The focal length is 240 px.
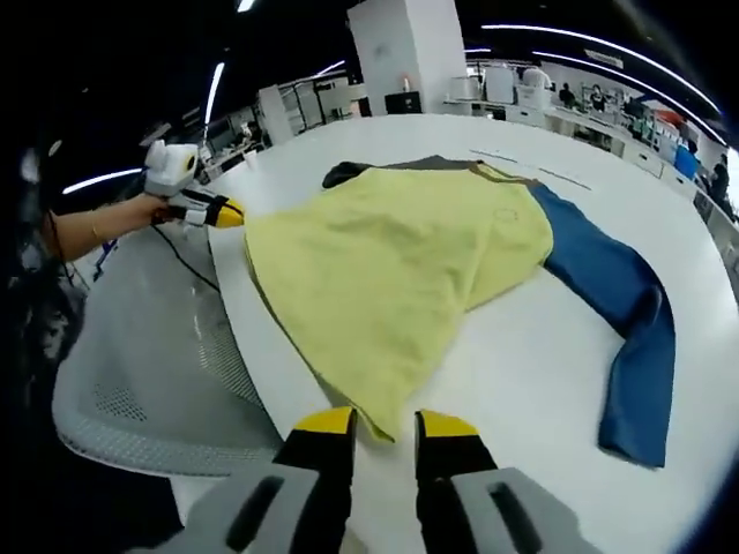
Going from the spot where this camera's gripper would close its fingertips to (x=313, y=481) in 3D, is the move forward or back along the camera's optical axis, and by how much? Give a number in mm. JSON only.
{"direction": "back", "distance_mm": 74}

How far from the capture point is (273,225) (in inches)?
14.00

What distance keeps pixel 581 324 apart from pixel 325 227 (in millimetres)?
314

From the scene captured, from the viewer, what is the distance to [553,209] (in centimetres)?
25.6

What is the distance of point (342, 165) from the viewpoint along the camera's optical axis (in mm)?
410

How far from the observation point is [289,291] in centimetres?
24.4

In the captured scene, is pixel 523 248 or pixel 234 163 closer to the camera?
pixel 523 248

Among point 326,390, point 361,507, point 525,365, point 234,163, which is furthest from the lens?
point 234,163

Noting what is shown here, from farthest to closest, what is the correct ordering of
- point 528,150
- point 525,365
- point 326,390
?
1. point 528,150
2. point 326,390
3. point 525,365

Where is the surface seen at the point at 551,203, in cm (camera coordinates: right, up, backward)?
(24.2, 13.4, -26.6)

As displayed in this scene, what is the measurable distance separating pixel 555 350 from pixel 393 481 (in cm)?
14.5

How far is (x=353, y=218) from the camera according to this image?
0.315m

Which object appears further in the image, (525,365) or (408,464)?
(525,365)

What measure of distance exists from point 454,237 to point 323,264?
5.69 inches

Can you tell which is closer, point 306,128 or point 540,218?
point 540,218

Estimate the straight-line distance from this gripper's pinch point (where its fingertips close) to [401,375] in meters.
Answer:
0.031

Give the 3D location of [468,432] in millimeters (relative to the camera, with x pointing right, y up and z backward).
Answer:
(34, -53, -81)

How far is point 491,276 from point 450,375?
9.9 cm

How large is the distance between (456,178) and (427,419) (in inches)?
14.56

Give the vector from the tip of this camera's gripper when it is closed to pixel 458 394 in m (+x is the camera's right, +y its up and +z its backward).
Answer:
(0.040, -0.008, -0.018)

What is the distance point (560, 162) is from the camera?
38.3 centimetres

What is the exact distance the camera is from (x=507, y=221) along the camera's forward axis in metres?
0.250

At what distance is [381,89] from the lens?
2217 millimetres

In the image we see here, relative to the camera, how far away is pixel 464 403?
5.52 inches

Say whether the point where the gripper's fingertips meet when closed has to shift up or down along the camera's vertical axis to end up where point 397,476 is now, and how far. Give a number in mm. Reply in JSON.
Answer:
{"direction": "down", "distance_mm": 51}

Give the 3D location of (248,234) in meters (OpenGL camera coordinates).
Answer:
(-0.217, 0.103, -0.349)

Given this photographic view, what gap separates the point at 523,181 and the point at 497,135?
15.73 inches
